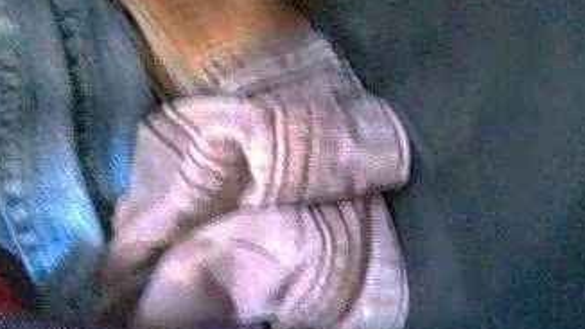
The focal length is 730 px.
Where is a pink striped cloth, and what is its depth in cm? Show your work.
Position in the image: (253, 216)
Edge pixels: (133, 175), (391, 188)
Size in pixels = sqrt((391 - 133)^2 + (188 - 175)^2) = 258 px
True size ≈ 7.3 cm
Distance from the camera = focal length * true size / size in pixels = 730 * 7.3 / 258 = 20.7 cm
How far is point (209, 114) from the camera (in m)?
0.197
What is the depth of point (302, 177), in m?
0.192
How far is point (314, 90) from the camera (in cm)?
20.3
